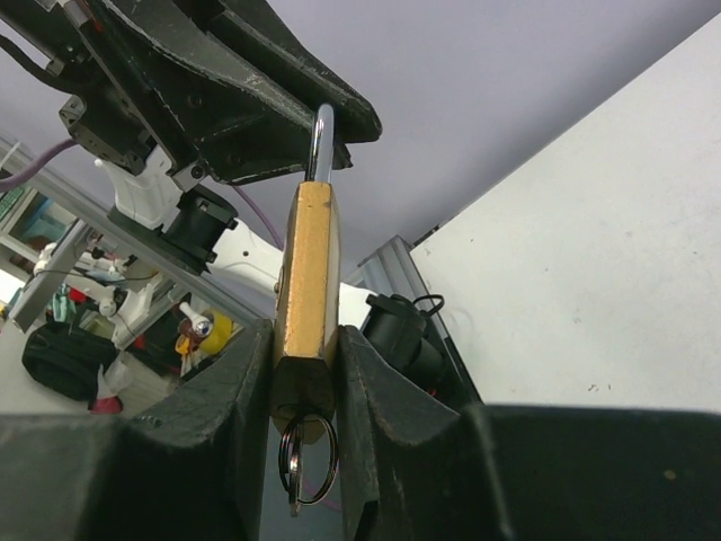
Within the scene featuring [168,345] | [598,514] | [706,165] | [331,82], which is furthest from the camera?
[168,345]

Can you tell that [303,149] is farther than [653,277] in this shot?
No

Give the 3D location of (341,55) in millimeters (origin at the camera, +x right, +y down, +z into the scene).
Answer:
(-27, -292, 664)

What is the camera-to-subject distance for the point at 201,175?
0.225m

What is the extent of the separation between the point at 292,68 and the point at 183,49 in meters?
0.041

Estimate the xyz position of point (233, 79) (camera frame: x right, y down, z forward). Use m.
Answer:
(-0.046, -0.069, 0.173)

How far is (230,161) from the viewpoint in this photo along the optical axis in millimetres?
213

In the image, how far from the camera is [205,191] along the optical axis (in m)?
0.554

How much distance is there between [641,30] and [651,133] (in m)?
0.192

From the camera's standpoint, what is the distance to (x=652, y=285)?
0.541 meters

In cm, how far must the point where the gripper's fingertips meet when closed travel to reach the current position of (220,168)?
10.3

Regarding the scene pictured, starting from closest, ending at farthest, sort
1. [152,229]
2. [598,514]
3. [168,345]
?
[598,514] < [152,229] < [168,345]

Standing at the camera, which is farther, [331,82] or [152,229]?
[152,229]

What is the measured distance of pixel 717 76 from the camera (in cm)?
64.0

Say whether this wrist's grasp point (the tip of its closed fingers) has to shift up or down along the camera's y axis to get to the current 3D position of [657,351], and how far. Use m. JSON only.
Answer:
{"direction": "down", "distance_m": 0.060}

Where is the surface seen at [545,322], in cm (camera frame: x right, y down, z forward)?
(21.5, 6.1, 59.5)

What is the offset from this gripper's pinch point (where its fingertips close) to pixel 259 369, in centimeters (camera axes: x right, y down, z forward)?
(-0.5, 0.4, -4.0)

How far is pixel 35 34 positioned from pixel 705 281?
1.942 ft

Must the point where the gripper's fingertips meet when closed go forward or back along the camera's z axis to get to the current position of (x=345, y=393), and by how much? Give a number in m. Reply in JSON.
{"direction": "back", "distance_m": 0.037}

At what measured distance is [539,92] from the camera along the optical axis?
76.1 centimetres

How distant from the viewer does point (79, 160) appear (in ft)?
2.161

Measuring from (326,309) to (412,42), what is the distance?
0.655 meters

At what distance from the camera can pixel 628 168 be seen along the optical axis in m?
0.646

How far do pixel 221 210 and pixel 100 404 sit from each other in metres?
2.330

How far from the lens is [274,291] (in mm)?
558

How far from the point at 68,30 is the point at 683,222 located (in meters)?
0.598
